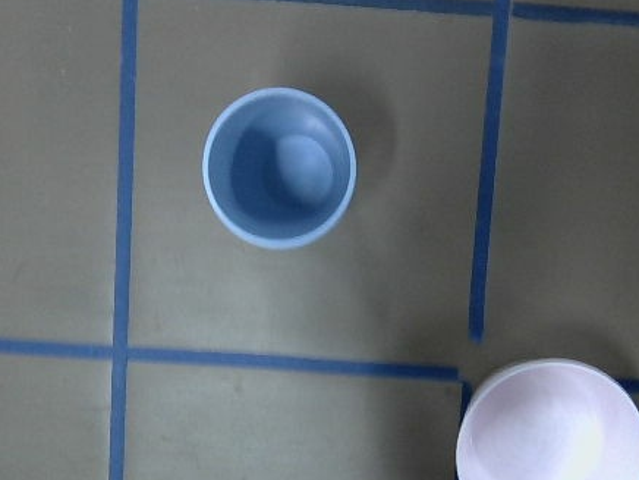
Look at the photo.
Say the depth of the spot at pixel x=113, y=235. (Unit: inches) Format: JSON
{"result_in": 18.1}
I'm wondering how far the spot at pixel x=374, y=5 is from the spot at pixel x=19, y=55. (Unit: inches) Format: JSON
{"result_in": 9.1}
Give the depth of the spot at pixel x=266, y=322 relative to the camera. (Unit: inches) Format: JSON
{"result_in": 18.1}
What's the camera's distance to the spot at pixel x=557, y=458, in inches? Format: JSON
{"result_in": 17.7}
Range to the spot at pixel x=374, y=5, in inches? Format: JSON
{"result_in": 17.3}
